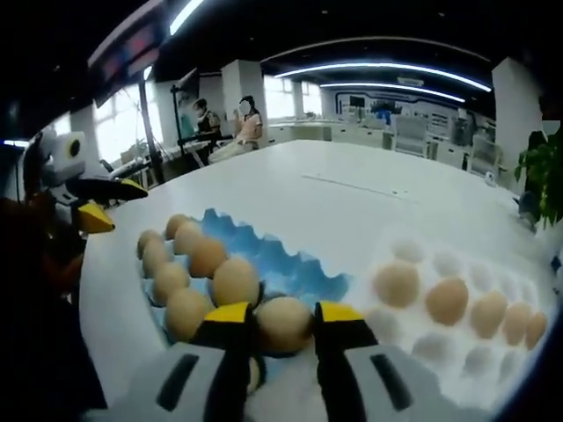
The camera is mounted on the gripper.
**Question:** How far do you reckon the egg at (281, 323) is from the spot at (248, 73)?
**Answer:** 475cm

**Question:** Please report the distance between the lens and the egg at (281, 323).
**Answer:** 9cm

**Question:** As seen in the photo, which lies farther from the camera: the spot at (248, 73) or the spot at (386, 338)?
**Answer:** the spot at (248, 73)

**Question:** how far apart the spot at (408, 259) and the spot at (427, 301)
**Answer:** 6cm

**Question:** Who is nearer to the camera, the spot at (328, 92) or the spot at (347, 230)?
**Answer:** the spot at (347, 230)

